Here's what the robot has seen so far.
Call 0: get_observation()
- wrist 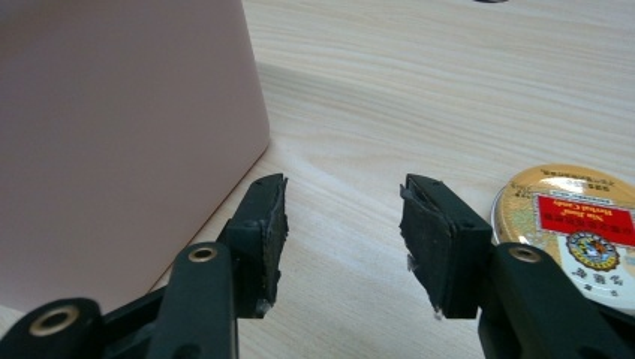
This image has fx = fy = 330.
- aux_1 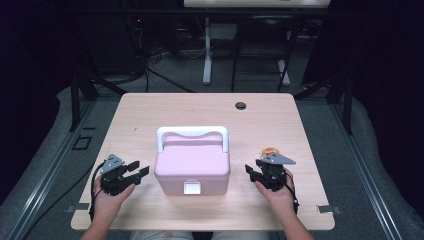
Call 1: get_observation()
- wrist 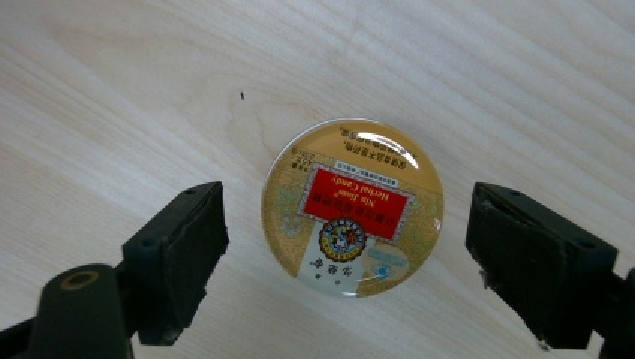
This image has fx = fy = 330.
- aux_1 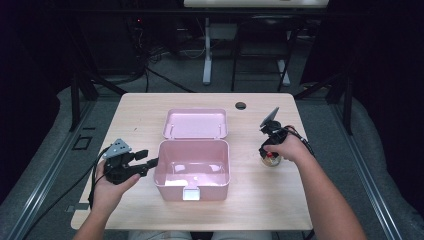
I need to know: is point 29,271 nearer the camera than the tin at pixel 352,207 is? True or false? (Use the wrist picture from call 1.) false
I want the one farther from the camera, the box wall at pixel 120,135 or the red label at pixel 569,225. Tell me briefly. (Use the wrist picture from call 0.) I think the red label.
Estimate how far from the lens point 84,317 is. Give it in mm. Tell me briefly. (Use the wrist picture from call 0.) Estimated at 54 millimeters.
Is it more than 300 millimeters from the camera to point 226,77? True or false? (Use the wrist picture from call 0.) false
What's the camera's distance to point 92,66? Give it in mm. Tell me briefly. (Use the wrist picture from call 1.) It's about 134 millimeters away.
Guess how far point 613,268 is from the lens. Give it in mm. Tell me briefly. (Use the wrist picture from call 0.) 126 millimeters or so.
